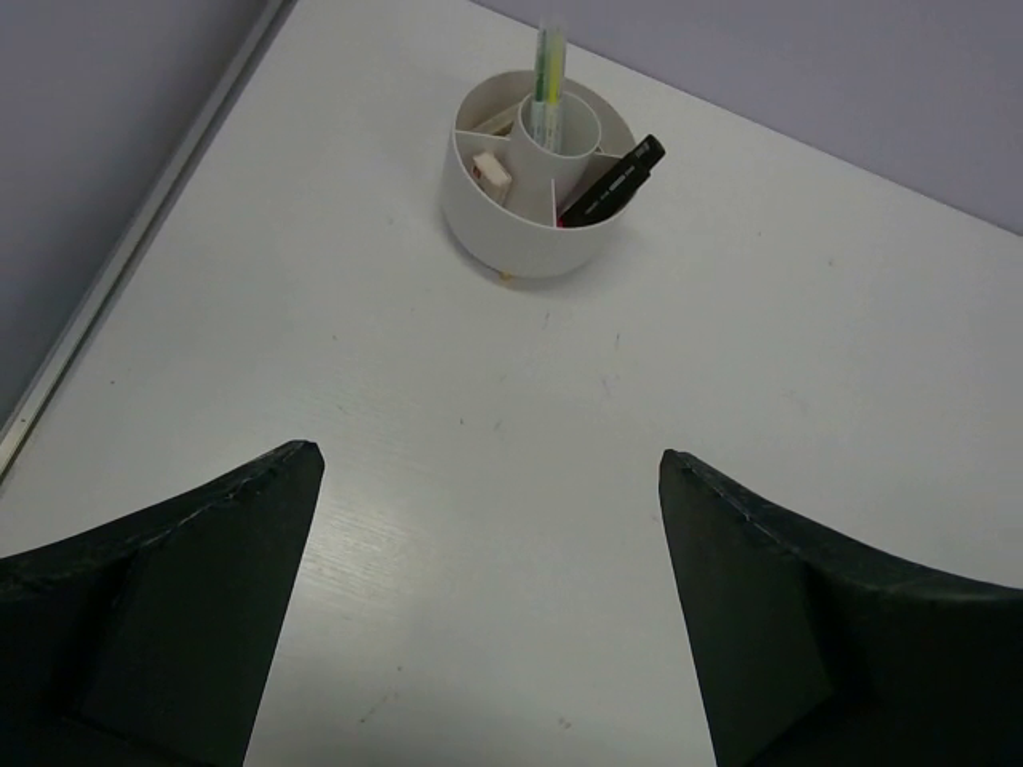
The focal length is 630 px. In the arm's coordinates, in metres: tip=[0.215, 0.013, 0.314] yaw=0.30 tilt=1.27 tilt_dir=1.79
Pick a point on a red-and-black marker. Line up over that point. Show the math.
Red-and-black marker: at (609, 195)
Spot straight below the gripper: (388, 574)
Error right in the picture: about 0.132 m
Error up in the picture: about 0.263 m
Picture right, in the arm's axes = (cos(yaw), sin(yaw)) = (cos(0.30), sin(0.30)) = (0.955, 0.296)
Picture up, in the arm's axes = (-sin(yaw), cos(yaw)) = (-0.296, 0.955)
Move = error right * picture right + error up * picture up = 0.132 * (0.955, 0.296) + 0.263 * (-0.296, 0.955) = (0.048, 0.290) m
New position = tip + move = (0.215, 0.013) + (0.048, 0.290) = (0.263, 0.303) m
Length of the move = sqrt(0.048^2 + 0.290^2) = 0.294 m
Lined up before moving (within 0.02 m)? 0.294 >= 0.02, so no
